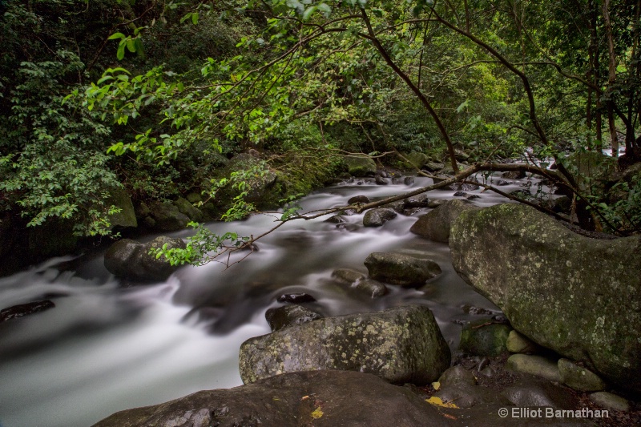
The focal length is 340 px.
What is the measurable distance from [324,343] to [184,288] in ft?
13.6

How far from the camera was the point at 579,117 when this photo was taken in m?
8.07

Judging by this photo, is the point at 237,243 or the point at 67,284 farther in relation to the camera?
the point at 67,284

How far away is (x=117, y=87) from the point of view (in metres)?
2.24

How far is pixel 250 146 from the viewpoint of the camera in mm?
12445

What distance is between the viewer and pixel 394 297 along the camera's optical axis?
5500 millimetres

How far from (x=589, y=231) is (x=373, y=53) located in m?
3.03

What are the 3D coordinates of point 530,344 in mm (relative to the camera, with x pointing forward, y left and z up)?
(3682, -2280, -1421)

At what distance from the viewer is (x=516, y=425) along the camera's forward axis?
2012 millimetres

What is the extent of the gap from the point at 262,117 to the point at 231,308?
3.58m

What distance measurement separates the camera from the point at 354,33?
7.12 feet

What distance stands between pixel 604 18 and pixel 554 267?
18.6ft

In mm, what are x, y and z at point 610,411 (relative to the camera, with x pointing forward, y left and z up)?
(2789, -2394, -1631)

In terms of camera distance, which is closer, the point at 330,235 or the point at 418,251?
the point at 418,251

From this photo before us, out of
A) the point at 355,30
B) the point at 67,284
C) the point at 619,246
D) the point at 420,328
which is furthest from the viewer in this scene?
the point at 67,284

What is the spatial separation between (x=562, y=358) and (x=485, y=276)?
3.48ft

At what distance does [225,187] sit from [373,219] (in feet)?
15.1

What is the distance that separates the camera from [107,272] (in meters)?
7.24

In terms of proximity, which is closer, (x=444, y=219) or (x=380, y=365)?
(x=380, y=365)

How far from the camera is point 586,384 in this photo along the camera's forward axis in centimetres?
305

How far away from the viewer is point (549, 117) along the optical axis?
7484mm

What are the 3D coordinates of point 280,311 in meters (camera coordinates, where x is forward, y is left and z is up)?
(5.27, 0.62, -1.52)

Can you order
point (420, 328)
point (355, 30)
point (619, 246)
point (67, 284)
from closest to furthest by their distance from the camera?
point (355, 30)
point (619, 246)
point (420, 328)
point (67, 284)
